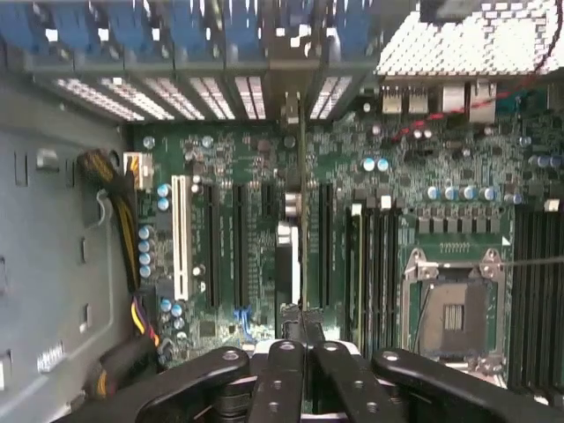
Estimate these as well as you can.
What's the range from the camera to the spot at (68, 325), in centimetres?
18.0 cm

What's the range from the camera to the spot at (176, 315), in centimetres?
24.6 cm

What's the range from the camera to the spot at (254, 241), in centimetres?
25.1 cm

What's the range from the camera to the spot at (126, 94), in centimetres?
17.4 cm

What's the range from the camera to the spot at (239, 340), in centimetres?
25.4 cm

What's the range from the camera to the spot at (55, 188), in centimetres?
17.0 cm

